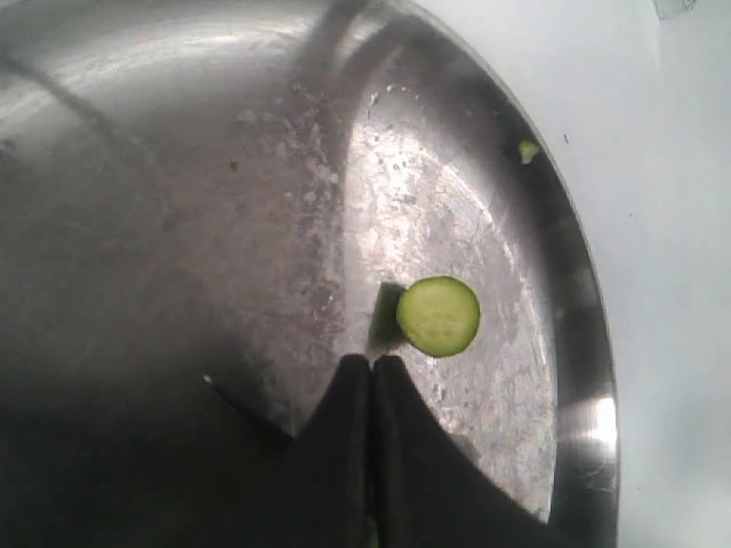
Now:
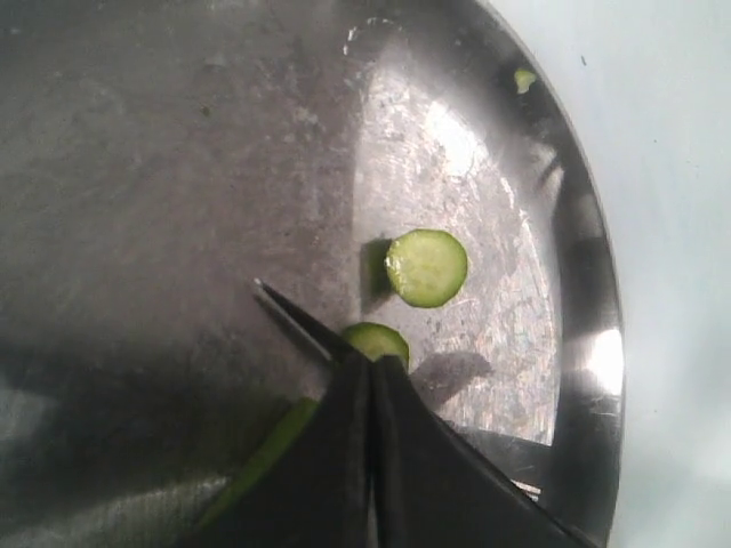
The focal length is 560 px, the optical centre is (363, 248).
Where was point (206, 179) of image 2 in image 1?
[229, 234]
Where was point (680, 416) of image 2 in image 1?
[662, 490]
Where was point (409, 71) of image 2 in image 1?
[423, 137]
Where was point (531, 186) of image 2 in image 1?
[531, 254]
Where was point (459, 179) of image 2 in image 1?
[465, 243]
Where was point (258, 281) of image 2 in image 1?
[273, 343]
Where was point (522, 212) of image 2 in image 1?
[522, 279]
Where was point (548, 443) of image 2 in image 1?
[545, 520]
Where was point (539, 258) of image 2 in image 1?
[538, 326]
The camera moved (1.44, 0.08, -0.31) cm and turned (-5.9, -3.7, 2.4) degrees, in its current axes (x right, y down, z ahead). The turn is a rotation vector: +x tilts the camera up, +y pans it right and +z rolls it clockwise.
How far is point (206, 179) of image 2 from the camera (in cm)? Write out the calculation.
Match in image 1: (229, 234)
Lens distortion: small
Corrected for the turn = (229, 234) rotated by (5.9, 3.7, -2.4) degrees = (264, 181)
Disparity in x = 264 - 206 = 58 px
Pixels from centre = 264 - 363 = -99 px
Depth = (focal length * move right - pixels from centre * move ahead) / disparity = (560 * 1.44 - (-99) * (-0.31)) / 58 = (806.4 - 30.69) / 58 = 775.71 / 58 = 13.4 cm
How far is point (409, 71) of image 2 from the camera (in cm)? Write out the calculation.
Match in image 1: (423, 137)
Lens distortion: small
Corrected for the turn = (423, 137) rotated by (5.9, 3.7, -2.4) degrees = (456, 71)
Disparity in x = 456 - 409 = 47 px
Pixels from centre = 456 - 363 = 93 px
Depth = (focal length * move right - pixels from centre * move ahead) / disparity = (560 * 1.44 - 93 * (-0.31)) / 47 = (806.4 - (-28.83)) / 47 = 835.23 / 47 = 17.8 cm
